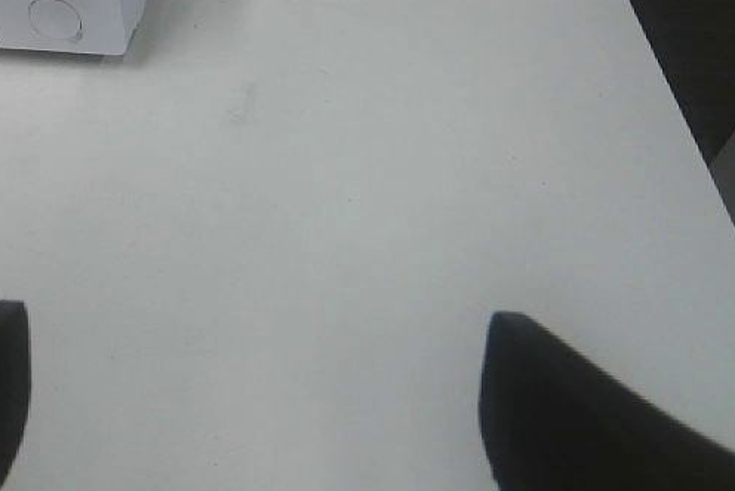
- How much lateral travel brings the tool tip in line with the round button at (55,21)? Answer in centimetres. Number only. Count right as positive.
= -13.5
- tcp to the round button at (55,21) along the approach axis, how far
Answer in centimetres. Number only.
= 41.2
